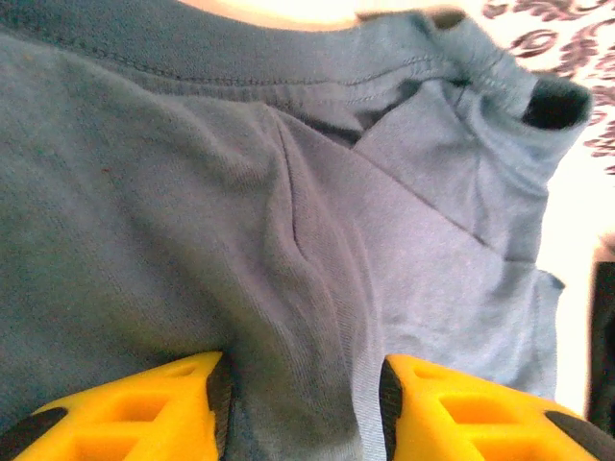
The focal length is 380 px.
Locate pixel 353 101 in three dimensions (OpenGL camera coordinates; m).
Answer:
(0.019, 0.049, -0.140)

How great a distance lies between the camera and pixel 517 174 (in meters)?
0.193

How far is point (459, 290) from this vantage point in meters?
0.181

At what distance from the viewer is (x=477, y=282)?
0.191 metres

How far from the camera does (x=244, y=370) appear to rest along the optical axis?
8.8cm

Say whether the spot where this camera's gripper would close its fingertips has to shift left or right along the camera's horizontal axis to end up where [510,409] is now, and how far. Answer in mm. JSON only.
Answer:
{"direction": "right", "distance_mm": 35}

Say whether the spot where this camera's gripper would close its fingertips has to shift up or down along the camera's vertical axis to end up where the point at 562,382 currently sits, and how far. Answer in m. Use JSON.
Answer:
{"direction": "down", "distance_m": 0.062}

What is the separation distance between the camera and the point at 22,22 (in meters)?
0.082

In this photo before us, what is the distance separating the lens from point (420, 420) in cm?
6.5

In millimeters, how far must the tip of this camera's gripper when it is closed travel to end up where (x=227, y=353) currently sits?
20

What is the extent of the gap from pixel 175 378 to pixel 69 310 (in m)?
0.026

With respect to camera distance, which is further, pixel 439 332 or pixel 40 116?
pixel 439 332

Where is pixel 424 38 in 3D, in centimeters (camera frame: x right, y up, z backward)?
(4.7, 7.5, -14.4)

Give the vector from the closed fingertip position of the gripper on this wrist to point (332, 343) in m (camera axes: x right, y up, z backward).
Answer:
(0.007, 0.007, -0.001)

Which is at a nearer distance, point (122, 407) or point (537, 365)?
point (122, 407)

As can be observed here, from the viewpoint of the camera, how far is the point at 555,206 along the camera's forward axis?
0.248 m

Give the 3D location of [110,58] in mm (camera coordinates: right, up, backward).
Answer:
(-47, 43, -92)

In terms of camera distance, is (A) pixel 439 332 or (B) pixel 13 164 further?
(A) pixel 439 332

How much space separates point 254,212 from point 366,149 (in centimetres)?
6.1

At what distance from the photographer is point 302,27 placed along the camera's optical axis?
5.00 inches

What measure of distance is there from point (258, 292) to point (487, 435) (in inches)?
2.09

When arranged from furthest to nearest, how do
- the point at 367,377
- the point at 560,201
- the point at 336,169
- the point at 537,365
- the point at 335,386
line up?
the point at 560,201, the point at 537,365, the point at 336,169, the point at 367,377, the point at 335,386

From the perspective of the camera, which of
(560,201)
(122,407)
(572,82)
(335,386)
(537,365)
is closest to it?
(122,407)

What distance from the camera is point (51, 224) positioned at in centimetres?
7.6

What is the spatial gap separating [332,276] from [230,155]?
1.77 inches

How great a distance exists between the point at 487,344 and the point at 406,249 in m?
0.085

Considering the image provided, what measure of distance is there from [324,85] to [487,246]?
124 millimetres
